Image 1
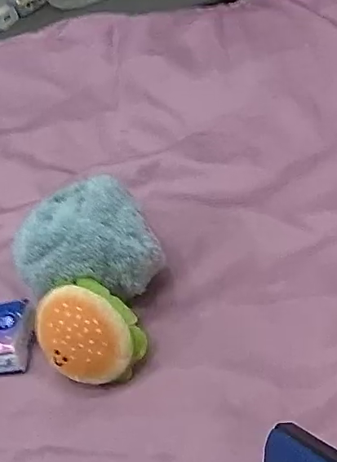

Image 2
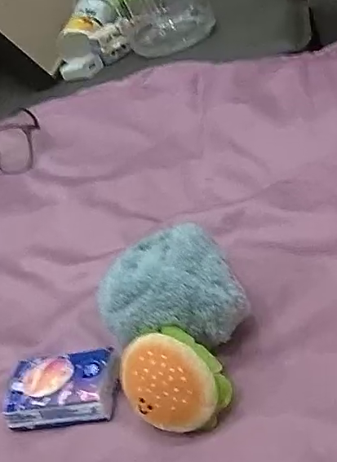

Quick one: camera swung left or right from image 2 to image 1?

right

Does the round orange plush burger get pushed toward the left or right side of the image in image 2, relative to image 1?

right

